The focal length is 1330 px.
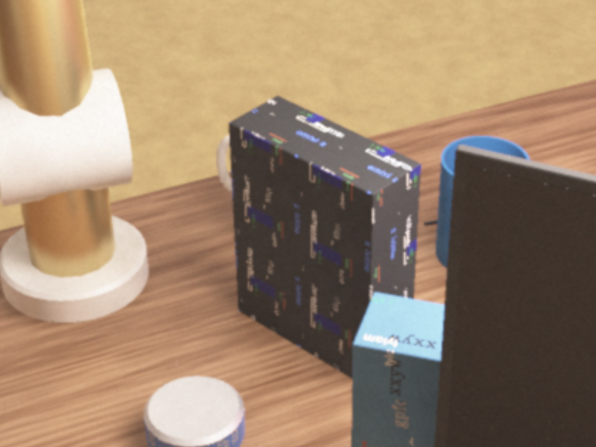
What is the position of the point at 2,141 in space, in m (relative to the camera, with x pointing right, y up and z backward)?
(-0.256, 0.071, -1.176)

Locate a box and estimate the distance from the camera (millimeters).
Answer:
[318,225], 1144 millimeters

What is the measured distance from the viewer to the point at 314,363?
48.48 inches

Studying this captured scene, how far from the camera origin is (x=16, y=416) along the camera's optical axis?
1.182m

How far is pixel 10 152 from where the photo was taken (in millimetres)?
1177

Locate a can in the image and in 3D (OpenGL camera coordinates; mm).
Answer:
[194,421], at (-87, -167, -1123)

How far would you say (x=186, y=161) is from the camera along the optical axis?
291.5cm

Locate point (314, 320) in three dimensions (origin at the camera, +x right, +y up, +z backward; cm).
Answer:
(1.5, -8.8, -121.1)

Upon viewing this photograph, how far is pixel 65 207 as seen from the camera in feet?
4.057

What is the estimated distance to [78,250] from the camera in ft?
4.156

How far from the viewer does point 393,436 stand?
3.387ft

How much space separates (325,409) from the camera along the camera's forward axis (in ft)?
3.878
